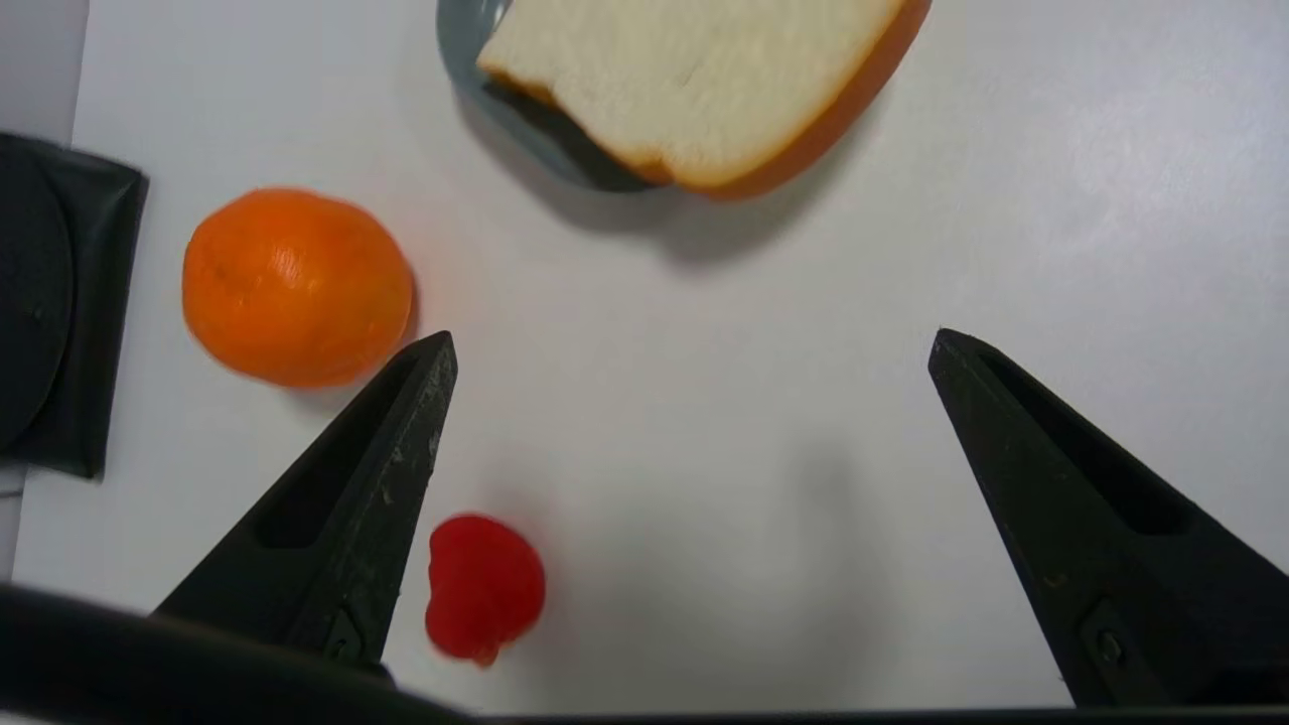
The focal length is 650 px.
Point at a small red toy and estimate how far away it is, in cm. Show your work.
Location: (483, 589)
Endpoints: (482, 666), (490, 517)
Span in pixels = √((490 - 482)² + (666 - 517)²) = 149 px
Actual span ≈ 5.1 cm
Depth = focal length · actual span / span in pixels = 650 · 5.1 / 149 = 22.2 cm
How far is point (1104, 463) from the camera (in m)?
0.08
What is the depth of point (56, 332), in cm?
32.5
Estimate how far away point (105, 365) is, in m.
0.34
